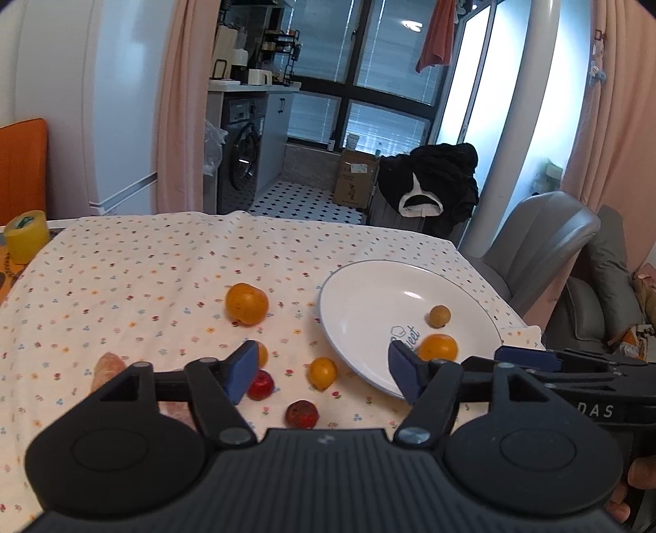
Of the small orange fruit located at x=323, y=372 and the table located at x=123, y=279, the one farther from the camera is the table.
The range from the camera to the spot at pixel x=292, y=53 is 84.7 inches.
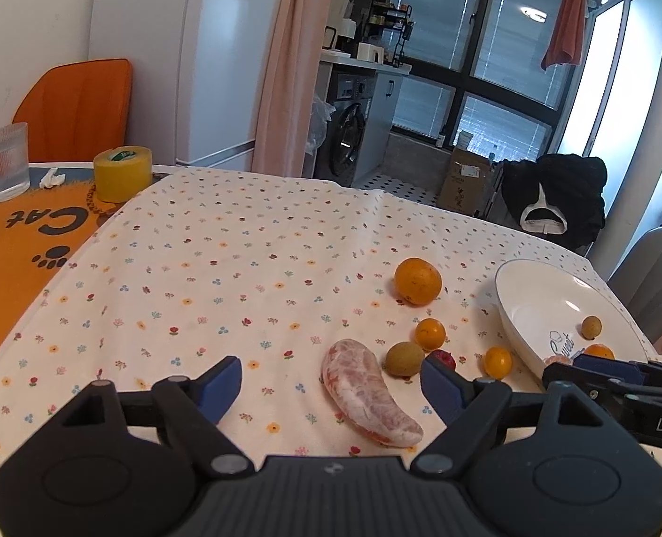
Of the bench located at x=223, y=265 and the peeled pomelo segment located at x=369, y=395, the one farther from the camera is the bench.
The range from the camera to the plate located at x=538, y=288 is 13.7 inches.
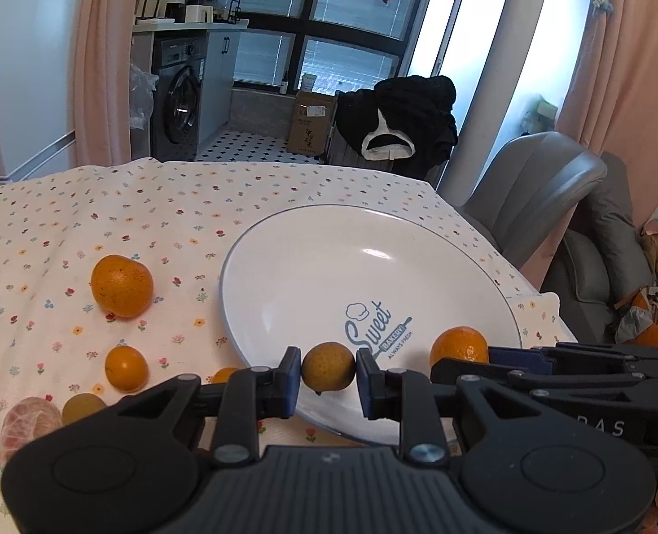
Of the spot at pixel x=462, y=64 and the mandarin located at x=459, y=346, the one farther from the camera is the spot at pixel x=462, y=64.
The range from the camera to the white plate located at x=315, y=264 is 10.2 inches.
